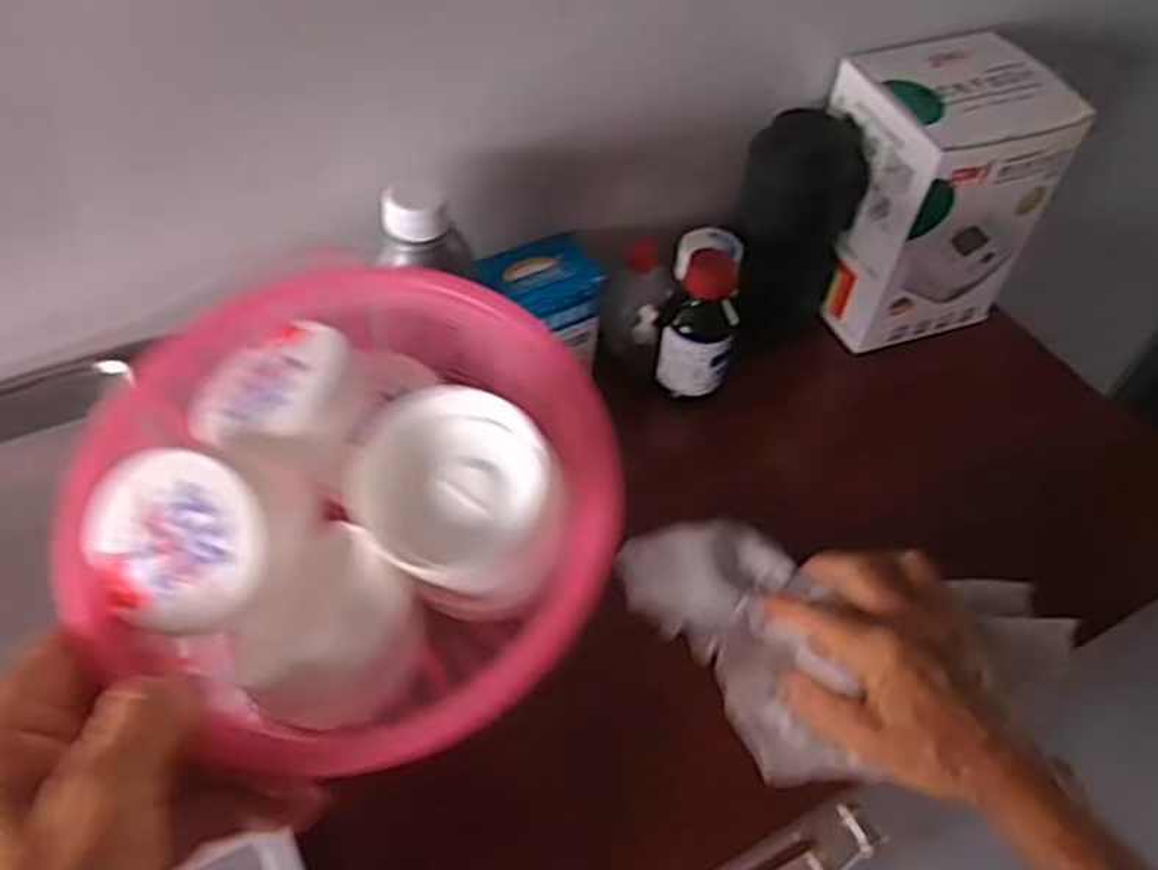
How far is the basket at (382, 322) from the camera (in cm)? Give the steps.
Edge pixels: (54, 521), (623, 521)
Real size ≈ 18.7 cm
Apparent size = 623 - 54 = 569 px
Focal length ≈ 940 px
Distance = focal length * real size / apparent size = 940 * 18.7 / 569 = 30.9 cm
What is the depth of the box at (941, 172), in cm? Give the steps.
Edge pixels: (950, 36), (950, 331)
Real size ≈ 18.8 cm
Apparent size = 331 - 36 = 295 px
Distance = focal length * real size / apparent size = 940 * 18.8 / 295 = 59.9 cm
